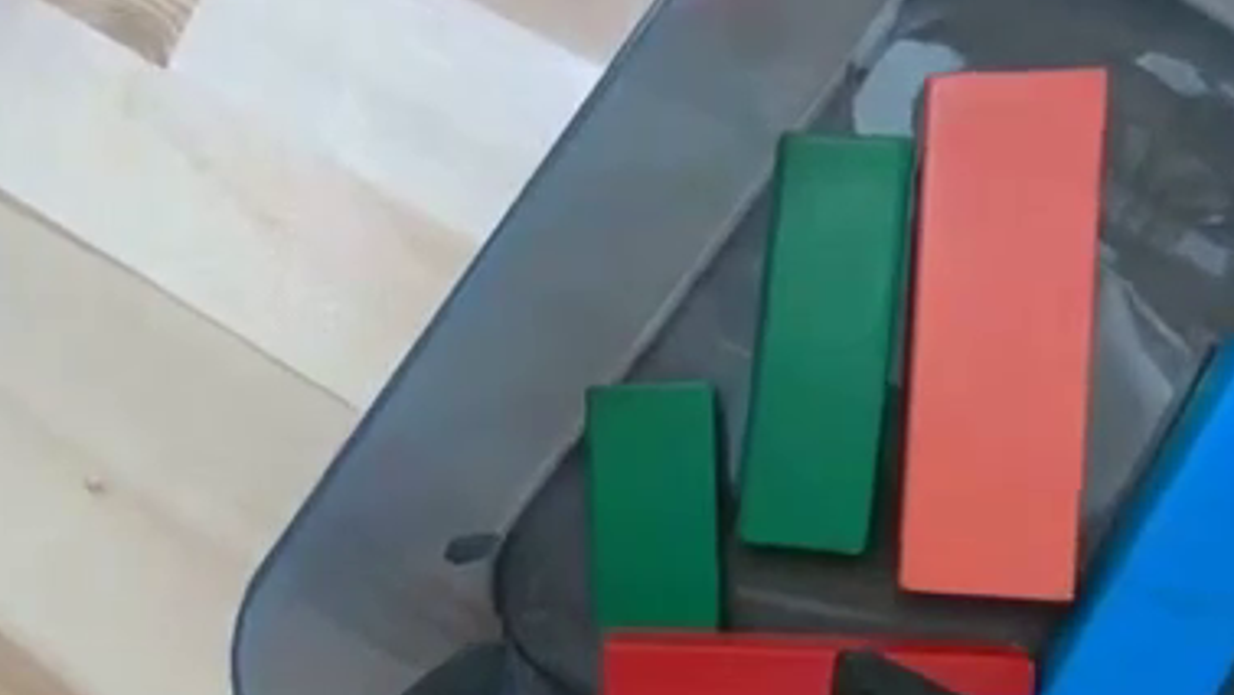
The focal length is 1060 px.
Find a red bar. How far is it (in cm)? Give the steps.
Pixel: (1010, 132)
Opposite edges: (984, 596), (1017, 72)
Size in the image = √((1017 - 984)² + (596 - 72)²) = 525 px
True size ≈ 9.0 cm
Distance from the camera = focal length · true size / size in the image = 1060 · 9.0 / 525 = 18.2 cm
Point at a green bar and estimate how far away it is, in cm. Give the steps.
Pixel: (843, 177)
Opposite edges: (803, 546), (850, 138)
Size in the image = √((850 - 803)² + (546 - 138)²) = 411 px
True size ≈ 7.3 cm
Distance from the camera = focal length · true size / size in the image = 1060 · 7.3 / 411 = 18.8 cm
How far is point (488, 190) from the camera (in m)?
0.22
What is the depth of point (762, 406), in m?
0.19
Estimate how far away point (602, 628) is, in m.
0.20
